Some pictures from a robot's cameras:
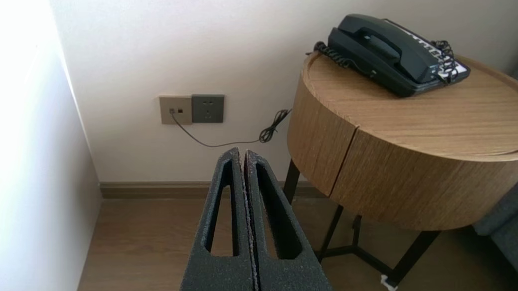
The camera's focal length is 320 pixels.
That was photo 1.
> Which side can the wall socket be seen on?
Left.
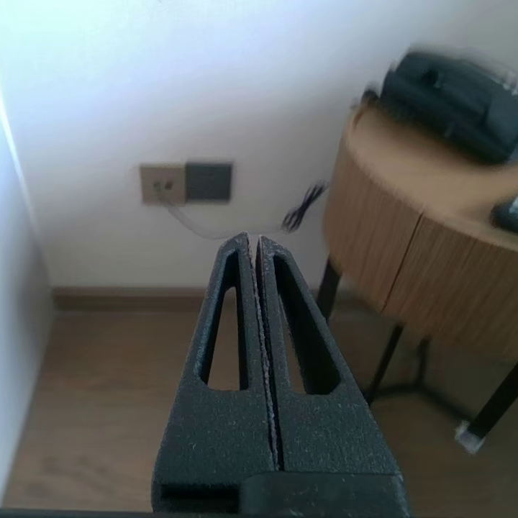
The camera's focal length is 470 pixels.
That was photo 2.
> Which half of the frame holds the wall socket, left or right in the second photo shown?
Left.
